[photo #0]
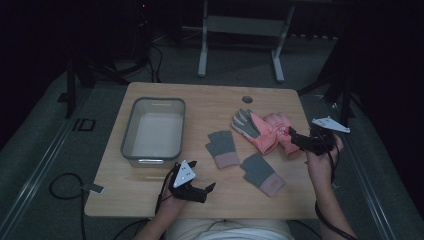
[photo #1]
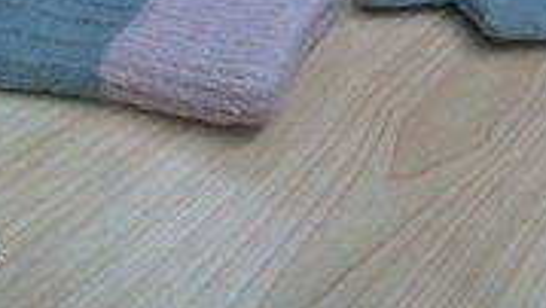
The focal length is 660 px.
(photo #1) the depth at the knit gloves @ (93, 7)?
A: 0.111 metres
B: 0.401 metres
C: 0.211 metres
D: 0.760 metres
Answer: C
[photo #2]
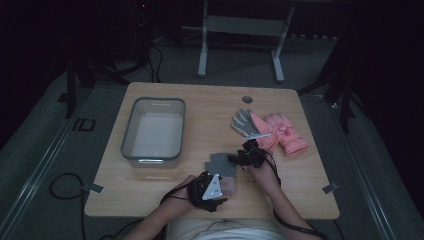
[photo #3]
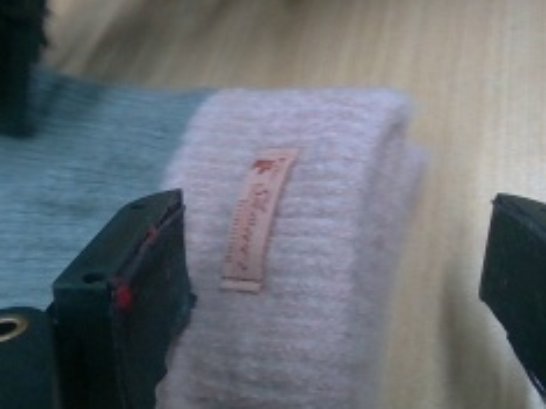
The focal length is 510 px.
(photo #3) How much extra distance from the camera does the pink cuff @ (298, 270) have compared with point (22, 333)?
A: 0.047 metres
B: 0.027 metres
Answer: B
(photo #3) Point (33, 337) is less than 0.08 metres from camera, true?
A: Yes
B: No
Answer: A
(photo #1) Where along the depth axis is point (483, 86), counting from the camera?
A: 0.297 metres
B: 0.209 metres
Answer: B
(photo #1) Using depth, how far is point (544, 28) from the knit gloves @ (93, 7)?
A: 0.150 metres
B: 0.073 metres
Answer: A
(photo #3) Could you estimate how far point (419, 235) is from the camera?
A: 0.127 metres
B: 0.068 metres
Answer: A
